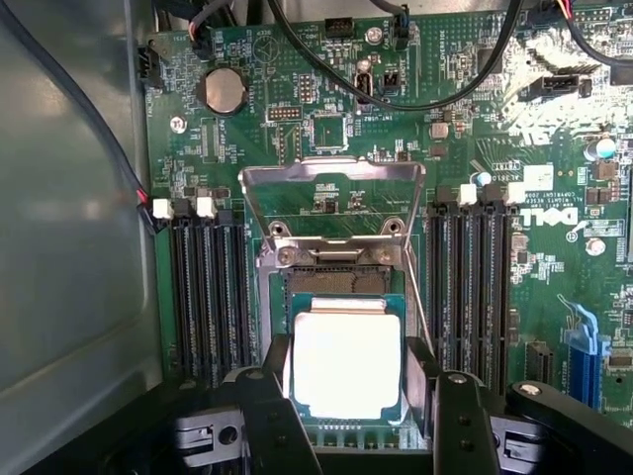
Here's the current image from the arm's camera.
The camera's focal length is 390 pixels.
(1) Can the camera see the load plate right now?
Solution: yes
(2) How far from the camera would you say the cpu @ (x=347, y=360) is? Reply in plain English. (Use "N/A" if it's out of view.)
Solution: Estimated at 14.0 cm.
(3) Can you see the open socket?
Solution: yes
